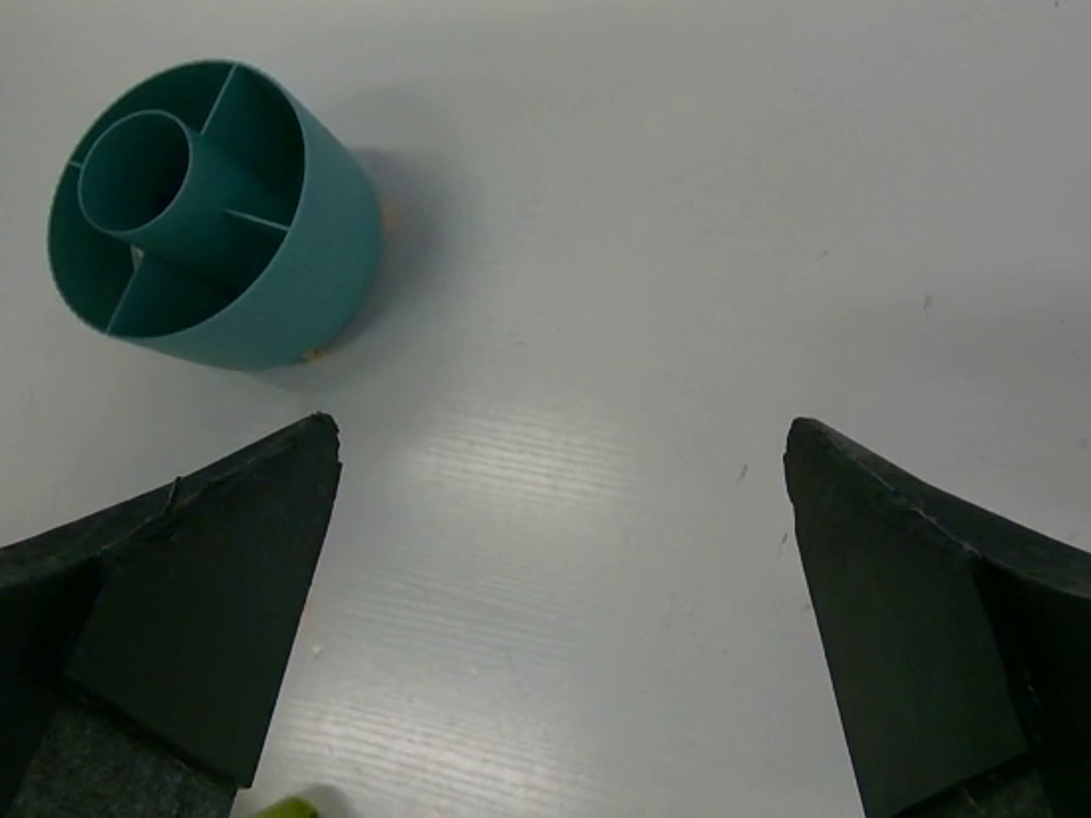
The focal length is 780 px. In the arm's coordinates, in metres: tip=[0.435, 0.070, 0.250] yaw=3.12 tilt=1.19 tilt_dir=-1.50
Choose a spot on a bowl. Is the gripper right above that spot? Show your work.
Bowl: at (312, 263)
Going straight down, the gripper lands at: (701, 518)
Offset right in the image: about -0.170 m
Offset up in the image: about 0.116 m
Image right, in the arm's axes = (cos(yaw), sin(yaw)) = (cos(3.12), sin(3.12)) = (-1.000, 0.022)
Image up, in the arm's axes = (-sin(yaw), cos(yaw)) = (-0.022, -1.000)
Move = offset right * image right + offset up * image up = -0.170 * (-1.000, 0.022) + 0.116 * (-0.022, -1.000) = (0.167, -0.120) m
Goal = tip + move = (0.435, 0.070) + (0.167, -0.120) = (0.602, -0.050) m
Distance to move = sqrt(0.167^2 + (-0.120)^2) = 0.206 m
Lined up (within 0.02 m)? 0.206 >= 0.02, so no
